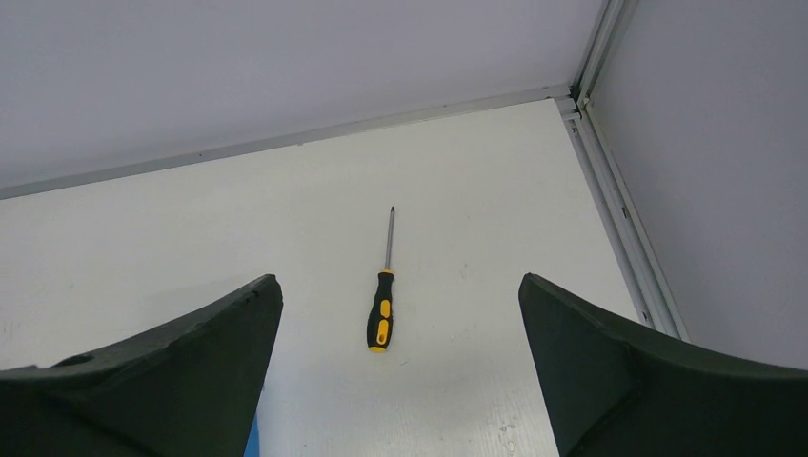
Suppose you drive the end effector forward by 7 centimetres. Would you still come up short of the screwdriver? yes
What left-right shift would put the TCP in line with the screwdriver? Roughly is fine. left by 3 centimetres
